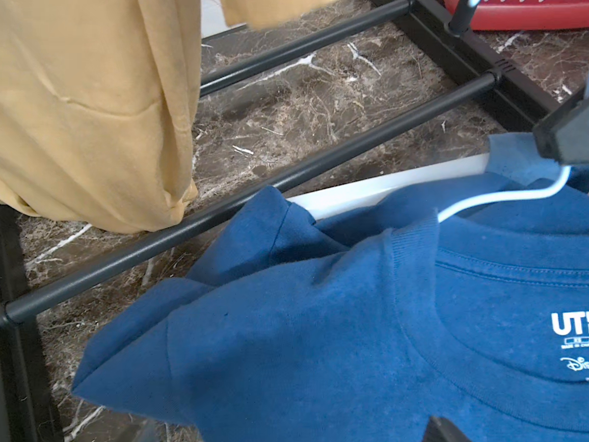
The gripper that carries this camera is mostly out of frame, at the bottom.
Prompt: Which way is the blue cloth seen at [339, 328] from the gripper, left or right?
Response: right

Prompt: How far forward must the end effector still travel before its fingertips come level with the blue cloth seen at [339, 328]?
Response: 7.3 cm

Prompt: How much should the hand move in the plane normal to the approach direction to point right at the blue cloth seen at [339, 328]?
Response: right 2.5 cm, then down 2.5 cm

